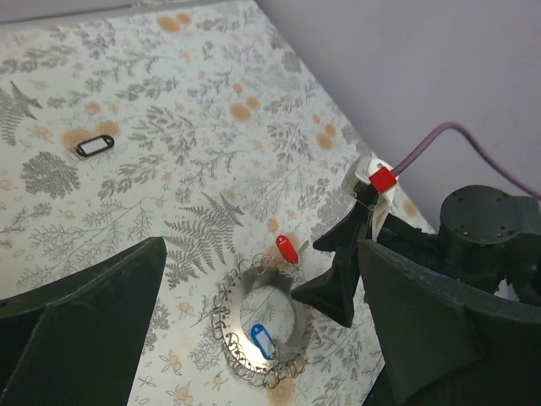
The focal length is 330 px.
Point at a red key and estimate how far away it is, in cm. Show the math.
Position in the image: (288, 251)
Endpoints: (278, 236), (296, 263)
Apparent size = √((296 − 278)² + (263 − 236)²) = 32 px
True size ≈ 5.0 cm
Depth = focal length × true size / apparent size = 330 × 5.0 / 32 = 51.6 cm
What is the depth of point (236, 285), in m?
0.449
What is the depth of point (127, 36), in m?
0.529
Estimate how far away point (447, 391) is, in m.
0.079
